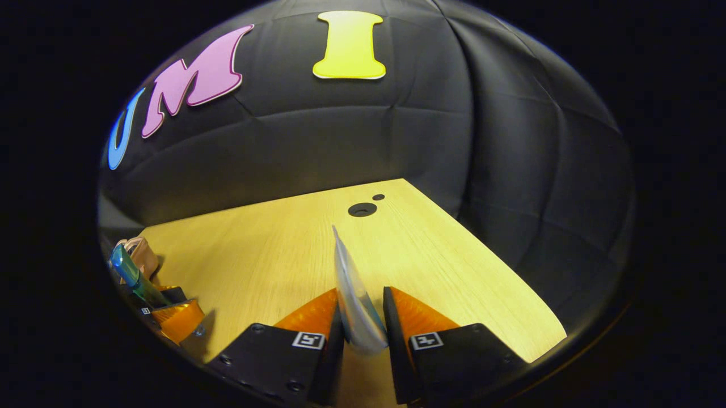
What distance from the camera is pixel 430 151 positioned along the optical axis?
0.449m

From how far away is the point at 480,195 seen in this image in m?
0.494

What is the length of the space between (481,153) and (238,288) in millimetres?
669

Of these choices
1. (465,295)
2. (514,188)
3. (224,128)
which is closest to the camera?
(465,295)

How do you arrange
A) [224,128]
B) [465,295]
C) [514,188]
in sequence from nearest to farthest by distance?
[465,295] → [224,128] → [514,188]

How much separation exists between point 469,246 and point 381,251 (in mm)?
127

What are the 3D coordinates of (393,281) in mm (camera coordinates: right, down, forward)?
(34, 92, 187)

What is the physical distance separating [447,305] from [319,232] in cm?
23.1

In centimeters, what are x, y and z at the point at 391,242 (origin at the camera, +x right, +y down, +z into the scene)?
(4.0, 5.5, 25.3)

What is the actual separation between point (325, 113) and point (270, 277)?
362 mm

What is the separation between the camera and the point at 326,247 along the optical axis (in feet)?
0.841

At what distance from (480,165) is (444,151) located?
135mm

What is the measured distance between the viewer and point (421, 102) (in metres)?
0.358

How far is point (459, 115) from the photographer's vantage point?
1.302 feet

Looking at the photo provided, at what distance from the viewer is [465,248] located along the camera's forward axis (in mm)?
216

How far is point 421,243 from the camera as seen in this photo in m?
0.242

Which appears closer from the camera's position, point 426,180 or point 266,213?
point 266,213

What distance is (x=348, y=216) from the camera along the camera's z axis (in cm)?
33.3

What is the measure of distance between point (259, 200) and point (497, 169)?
26.83 inches

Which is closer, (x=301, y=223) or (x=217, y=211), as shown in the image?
(x=301, y=223)

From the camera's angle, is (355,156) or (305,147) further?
(355,156)

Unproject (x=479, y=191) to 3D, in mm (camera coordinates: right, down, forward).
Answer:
(373, -65, 494)

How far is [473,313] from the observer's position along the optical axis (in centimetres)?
12.5
